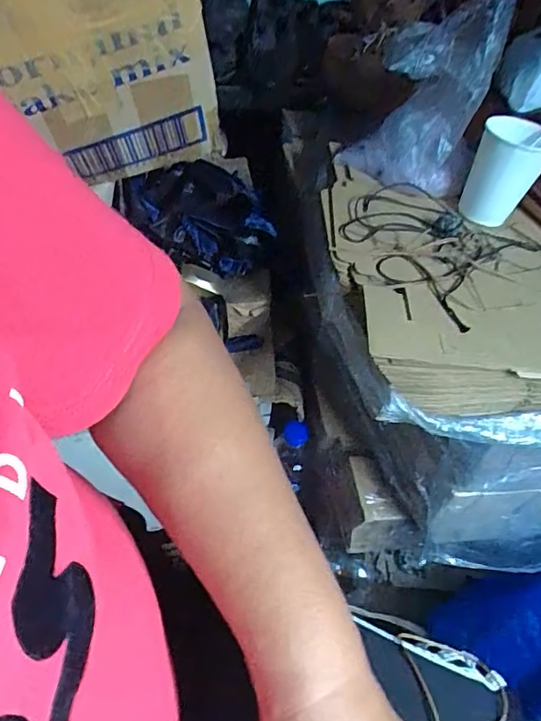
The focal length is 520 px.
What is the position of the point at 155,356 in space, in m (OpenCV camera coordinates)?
(-0.056, -0.002, 0.251)

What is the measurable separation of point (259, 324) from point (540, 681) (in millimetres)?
463

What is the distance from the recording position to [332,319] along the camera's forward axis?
19.64 inches

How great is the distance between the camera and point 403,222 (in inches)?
21.26

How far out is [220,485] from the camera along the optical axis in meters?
0.239

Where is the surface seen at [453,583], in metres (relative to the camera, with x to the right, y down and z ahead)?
(0.261, 0.320, 0.747)

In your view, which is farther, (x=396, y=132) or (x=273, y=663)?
(x=396, y=132)

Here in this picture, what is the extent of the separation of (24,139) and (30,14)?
210mm

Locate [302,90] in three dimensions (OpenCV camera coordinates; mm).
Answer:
(48, -419, 829)

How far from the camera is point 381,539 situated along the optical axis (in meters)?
0.652

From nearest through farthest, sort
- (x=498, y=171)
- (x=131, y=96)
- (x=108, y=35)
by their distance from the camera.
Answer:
(x=108, y=35)
(x=131, y=96)
(x=498, y=171)

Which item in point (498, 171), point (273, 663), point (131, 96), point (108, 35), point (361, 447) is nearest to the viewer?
point (273, 663)

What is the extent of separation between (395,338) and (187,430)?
0.247 metres

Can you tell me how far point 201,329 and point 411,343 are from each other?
0.733ft

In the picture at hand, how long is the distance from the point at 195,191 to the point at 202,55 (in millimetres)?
151

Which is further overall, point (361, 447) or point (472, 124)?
point (361, 447)

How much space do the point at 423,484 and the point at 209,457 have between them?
37.6 cm

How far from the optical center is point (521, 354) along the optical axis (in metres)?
0.435

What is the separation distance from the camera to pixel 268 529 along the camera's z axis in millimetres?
235

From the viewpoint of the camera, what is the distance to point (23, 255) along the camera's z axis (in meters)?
0.207

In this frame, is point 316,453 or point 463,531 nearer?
point 463,531

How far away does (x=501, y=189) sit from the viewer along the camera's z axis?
1.780 feet

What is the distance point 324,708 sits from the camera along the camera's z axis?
0.203 meters
